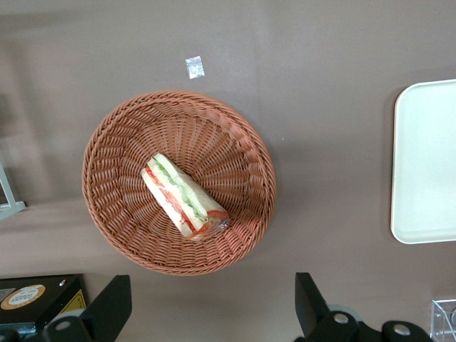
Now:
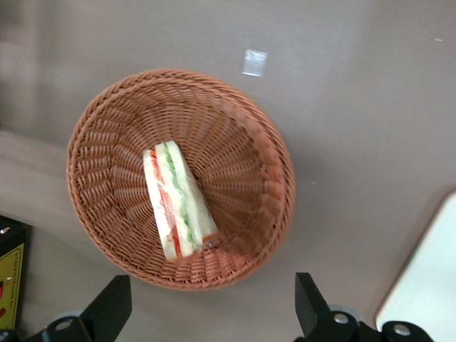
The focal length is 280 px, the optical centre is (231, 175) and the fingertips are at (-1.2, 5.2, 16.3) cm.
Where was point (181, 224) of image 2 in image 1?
[186, 208]
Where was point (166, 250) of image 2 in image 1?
[183, 232]
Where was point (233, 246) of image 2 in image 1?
[243, 218]
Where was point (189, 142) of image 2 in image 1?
[172, 149]
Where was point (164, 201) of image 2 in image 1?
[168, 198]
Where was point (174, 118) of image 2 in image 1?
[153, 136]
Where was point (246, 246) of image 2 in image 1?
[252, 212]
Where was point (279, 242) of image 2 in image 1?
[273, 195]
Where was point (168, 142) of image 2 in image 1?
[156, 156]
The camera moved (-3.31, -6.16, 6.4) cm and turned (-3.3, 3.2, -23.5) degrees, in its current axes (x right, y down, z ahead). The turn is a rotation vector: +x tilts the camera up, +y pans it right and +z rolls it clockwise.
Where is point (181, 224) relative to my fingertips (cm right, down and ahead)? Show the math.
In image 1: (186, 208)
Lens distortion: small
With the camera's turn undone = (186, 208) rotated by (3.3, -3.2, 23.5) degrees = (164, 168)
Disparity in y = 168 - 224 = -56 px
Pixels from centre = 168 - 175 = -7 px
Depth = (focal length · move down - pixels from centre · move ahead) / disparity = (280 · (-6.16) - (-7) · 6.4) / (-56) = (-1724.8 - (-44.8)) / (-56) = -1680 / (-56) = 30.0 cm
Right of the camera ≈ -5.5 cm
Down from the camera ≈ 5.3 cm
Offset = (right, down, depth) - fingertips = (-5.5, 5.3, 30.0) - (-1.2, 5.2, 16.3) = (-4.3, 0.1, 13.7) cm
Would the fingertips close on that exact spot? no
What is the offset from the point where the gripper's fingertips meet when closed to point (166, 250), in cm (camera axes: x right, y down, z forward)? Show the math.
In image 1: (183, 232)
Lens distortion: small
With the camera's turn undone = (183, 232) rotated by (3.3, -3.2, 23.5) degrees = (152, 189)
Disparity in y = 189 - 250 = -61 px
Pixels from centre = 189 - 175 = 14 px
Depth = (focal length · move down - pixels from centre · move ahead) / disparity = (280 · (-6.16) - 14 · 6.4) / (-61) = (-1724.8 - 89.6) / (-61) = -1814.4 / (-61) = 29.7 cm
Right of the camera = (x - centre x) · depth / focal length = (166 - 231) · 29.7 / 280 = -6.9 cm
Down from the camera = (y - centre y) · depth / focal length = (250 - 175) · 29.7 / 280 = 8.0 cm
Offset = (right, down, depth) - fingertips = (-6.9, 8.0, 29.7) - (-1.2, 5.2, 16.3) = (-5.7, 2.8, 13.4) cm
Would the fingertips close on that exact spot? no
